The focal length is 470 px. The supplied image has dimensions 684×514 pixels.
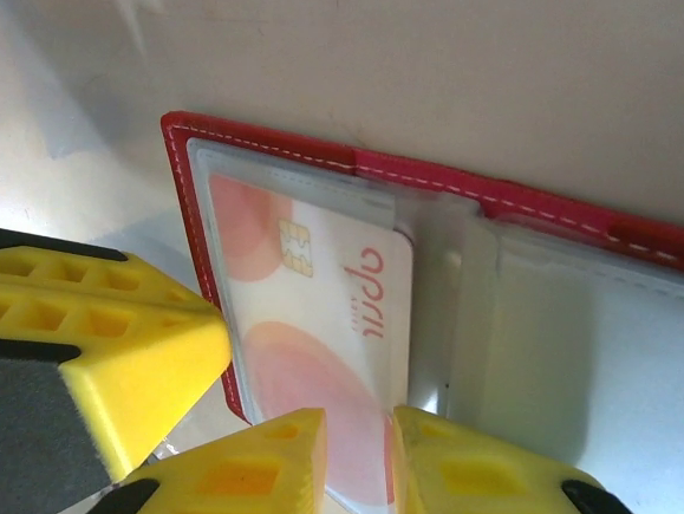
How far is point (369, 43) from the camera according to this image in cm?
7.2

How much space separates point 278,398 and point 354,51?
8.9cm

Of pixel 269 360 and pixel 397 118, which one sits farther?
pixel 269 360

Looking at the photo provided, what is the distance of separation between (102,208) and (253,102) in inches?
4.59

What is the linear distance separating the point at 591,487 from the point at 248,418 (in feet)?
0.362

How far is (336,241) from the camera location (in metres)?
0.085

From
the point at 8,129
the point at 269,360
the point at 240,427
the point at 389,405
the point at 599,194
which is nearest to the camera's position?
the point at 599,194

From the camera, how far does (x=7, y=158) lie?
0.826 ft

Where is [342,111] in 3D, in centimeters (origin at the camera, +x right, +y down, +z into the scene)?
(0.0, -2.5, 8.1)

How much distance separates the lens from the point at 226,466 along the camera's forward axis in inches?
2.78

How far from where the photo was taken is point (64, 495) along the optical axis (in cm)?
10.4

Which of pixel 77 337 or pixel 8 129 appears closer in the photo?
pixel 77 337

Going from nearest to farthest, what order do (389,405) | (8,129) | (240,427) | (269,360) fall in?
(389,405) < (269,360) < (240,427) < (8,129)

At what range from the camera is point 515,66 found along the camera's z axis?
5.9 cm

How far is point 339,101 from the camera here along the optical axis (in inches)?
3.17

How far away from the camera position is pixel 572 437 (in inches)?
2.70

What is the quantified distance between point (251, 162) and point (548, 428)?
7.1 centimetres

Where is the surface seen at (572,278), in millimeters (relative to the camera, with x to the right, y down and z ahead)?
(30, 3, 59)

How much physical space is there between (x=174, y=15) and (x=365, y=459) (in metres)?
0.109

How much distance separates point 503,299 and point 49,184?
0.226 m

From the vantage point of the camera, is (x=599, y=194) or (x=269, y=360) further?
(x=269, y=360)

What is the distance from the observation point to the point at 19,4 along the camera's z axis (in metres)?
0.157

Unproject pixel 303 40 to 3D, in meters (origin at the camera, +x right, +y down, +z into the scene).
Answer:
(-0.007, -0.037, 0.081)
